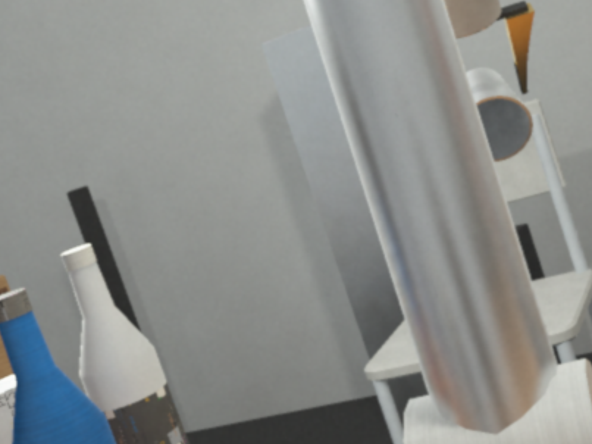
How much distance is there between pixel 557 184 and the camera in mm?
2326

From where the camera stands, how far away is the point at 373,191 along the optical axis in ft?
2.214

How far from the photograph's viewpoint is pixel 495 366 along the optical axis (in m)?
0.656

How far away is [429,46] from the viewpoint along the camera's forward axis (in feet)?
2.140

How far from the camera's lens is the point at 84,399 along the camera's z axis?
81.5 centimetres

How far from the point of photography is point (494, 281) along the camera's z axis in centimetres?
65.6
